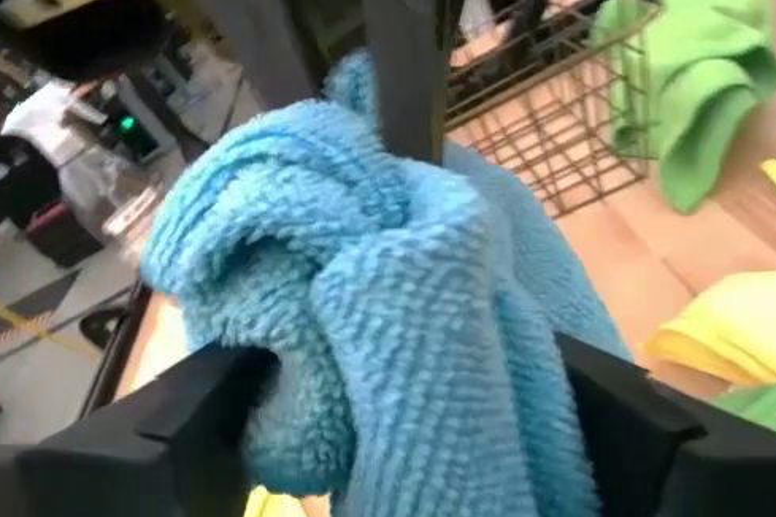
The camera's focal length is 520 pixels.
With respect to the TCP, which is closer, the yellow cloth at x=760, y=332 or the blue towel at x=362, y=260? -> blue towel
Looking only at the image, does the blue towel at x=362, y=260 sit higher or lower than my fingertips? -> higher
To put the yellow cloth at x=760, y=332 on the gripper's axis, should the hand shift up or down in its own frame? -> down
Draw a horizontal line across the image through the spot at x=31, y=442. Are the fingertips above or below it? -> above
